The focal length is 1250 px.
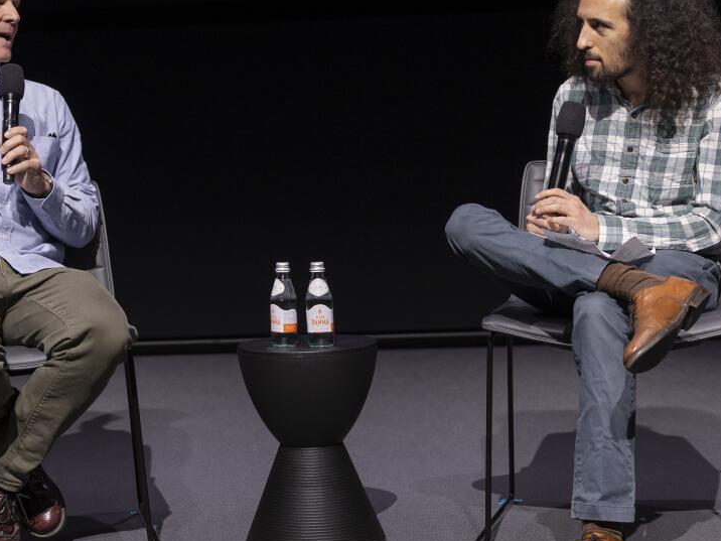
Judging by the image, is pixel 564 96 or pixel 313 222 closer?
pixel 564 96

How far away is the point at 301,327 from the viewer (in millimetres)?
4577

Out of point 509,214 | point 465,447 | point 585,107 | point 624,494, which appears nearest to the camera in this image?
point 624,494

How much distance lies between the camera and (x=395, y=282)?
5.07 meters

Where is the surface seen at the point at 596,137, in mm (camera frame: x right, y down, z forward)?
(513, -290, 2762)

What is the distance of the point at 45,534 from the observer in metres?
2.56

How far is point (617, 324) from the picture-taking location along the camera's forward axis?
2.38 metres

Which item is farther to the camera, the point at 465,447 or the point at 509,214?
the point at 509,214

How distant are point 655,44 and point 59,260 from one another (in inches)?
53.8

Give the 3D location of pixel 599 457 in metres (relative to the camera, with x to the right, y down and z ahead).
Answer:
(0.43, 0.34, 2.33)

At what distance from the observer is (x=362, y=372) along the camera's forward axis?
2.53m

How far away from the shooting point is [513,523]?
271cm

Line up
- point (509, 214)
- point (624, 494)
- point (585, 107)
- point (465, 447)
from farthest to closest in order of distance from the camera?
point (509, 214) → point (465, 447) → point (585, 107) → point (624, 494)

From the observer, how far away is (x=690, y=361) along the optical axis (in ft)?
15.3

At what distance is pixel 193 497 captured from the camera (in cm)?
298

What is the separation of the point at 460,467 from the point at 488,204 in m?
1.97

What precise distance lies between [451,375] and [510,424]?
1681 millimetres

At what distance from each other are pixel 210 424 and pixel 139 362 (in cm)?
125

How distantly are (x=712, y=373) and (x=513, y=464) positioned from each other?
1824mm

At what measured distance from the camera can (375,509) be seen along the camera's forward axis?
2.86 metres

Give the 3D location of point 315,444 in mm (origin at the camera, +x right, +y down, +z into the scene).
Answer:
(-90, 348, 2524)

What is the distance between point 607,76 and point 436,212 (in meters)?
2.30
